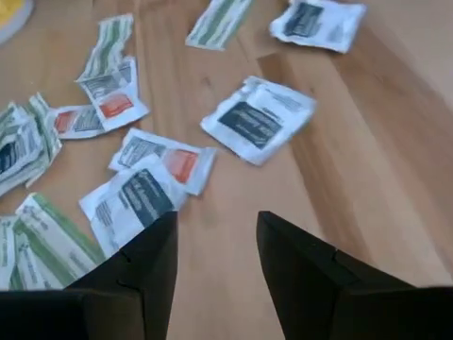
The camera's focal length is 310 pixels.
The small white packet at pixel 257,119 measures two inches across.
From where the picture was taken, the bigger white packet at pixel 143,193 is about seven inches away.
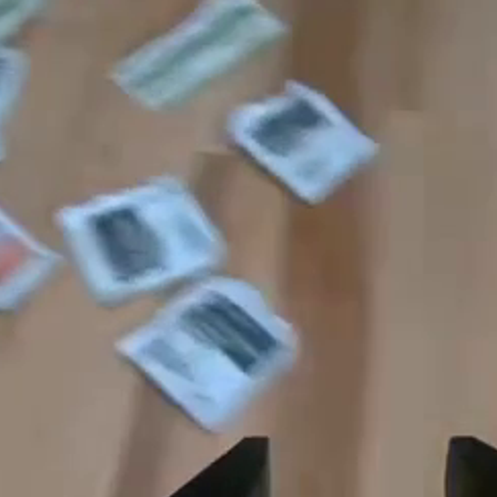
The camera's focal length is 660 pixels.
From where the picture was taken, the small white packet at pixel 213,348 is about ten inches away.
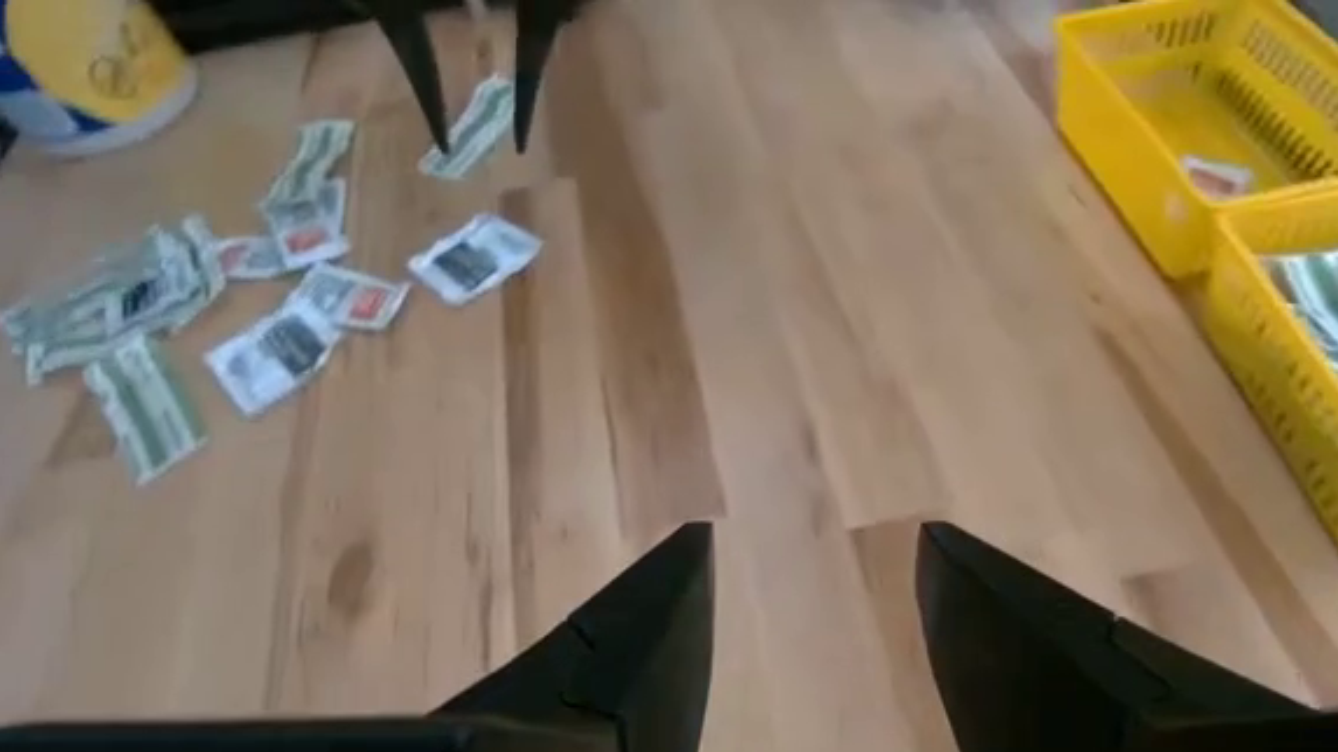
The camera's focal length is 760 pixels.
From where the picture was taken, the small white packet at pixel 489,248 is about sixteen inches away.
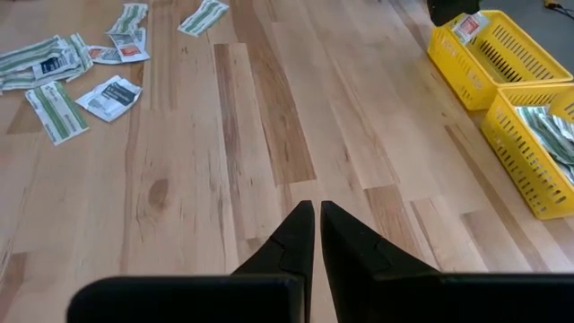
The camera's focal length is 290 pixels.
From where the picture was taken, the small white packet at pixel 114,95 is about thirteen inches away.
